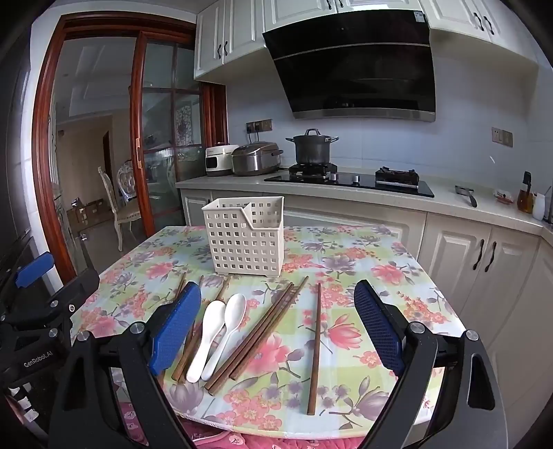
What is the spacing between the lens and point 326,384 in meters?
0.20

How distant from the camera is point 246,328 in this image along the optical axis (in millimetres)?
300

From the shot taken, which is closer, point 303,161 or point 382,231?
point 382,231

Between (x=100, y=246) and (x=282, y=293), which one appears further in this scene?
(x=100, y=246)

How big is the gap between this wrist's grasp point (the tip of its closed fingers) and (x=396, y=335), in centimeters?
7.8

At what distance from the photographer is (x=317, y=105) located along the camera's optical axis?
3.748 feet

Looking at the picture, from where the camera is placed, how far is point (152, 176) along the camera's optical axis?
1403 millimetres

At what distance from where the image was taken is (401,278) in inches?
15.24

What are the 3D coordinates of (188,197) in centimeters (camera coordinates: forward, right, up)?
(140.3, -63.2, 22.0)

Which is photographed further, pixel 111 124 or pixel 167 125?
pixel 111 124

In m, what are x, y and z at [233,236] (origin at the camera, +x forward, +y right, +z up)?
(0.403, -0.084, -0.014)

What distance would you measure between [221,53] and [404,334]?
1.70m

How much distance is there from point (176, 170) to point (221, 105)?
0.71 m

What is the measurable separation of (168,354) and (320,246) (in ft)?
1.68

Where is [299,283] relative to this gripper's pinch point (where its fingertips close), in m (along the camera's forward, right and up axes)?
(0.278, 0.042, -0.070)

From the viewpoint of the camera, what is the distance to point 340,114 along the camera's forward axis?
1127 millimetres

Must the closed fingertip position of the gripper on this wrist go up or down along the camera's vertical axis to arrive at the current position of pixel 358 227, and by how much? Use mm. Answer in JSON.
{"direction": "up", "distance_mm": 40}

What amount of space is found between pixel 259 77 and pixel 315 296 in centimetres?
169.9

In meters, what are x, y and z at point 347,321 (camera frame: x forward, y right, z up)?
(0.300, 0.109, -0.145)

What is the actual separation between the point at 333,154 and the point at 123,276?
1.33 metres

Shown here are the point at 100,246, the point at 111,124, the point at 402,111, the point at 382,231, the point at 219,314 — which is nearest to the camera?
the point at 219,314

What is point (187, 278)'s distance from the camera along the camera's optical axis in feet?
1.41

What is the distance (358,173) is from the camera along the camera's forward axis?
1.28m

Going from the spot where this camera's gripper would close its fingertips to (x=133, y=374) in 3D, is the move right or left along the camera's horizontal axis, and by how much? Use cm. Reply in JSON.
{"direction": "left", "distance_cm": 4.8}

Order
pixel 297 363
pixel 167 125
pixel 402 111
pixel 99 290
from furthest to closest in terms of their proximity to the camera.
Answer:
pixel 167 125 > pixel 402 111 > pixel 99 290 > pixel 297 363

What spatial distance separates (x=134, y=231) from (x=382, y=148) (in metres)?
3.53

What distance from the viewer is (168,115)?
54.06 inches
